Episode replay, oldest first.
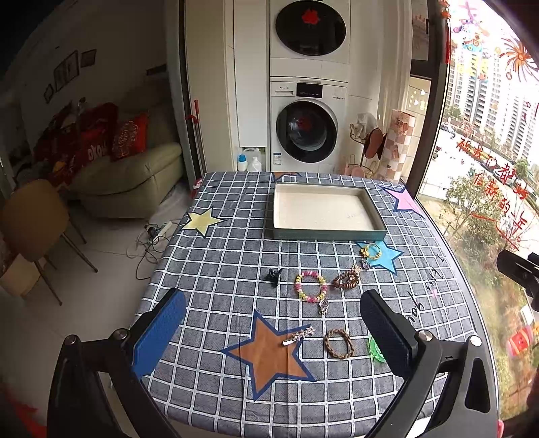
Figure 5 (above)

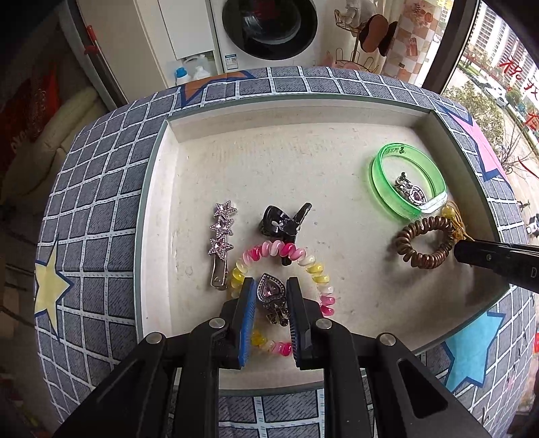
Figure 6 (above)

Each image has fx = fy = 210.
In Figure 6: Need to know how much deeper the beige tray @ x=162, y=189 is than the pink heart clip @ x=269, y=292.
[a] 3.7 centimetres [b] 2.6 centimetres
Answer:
b
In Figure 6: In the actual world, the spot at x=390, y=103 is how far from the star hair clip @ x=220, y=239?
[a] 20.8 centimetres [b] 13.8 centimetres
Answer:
a
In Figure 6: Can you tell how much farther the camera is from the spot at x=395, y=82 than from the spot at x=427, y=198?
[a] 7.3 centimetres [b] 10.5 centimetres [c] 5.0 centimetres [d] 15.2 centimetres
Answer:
a
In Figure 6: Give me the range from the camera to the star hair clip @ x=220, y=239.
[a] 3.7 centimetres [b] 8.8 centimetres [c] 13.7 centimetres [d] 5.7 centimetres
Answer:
c
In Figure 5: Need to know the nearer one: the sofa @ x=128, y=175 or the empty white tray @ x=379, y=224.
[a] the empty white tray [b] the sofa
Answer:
a
